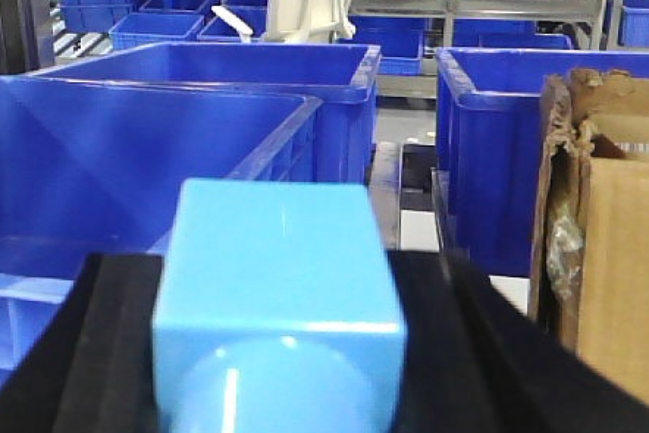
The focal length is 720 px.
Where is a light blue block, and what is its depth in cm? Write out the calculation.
Pixel: (279, 326)
Endpoints: (154, 331), (404, 331)
Apparent span = 404 - 154 = 250 px
Actual span: about 3.0 cm
Depth = focal length * actual span / apparent span = 720 * 3.0 / 250 = 8.6 cm
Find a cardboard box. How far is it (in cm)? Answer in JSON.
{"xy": [636, 238], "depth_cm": 30.7}
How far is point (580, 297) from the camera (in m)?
0.318
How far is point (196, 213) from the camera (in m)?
0.109
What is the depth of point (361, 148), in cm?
70.8
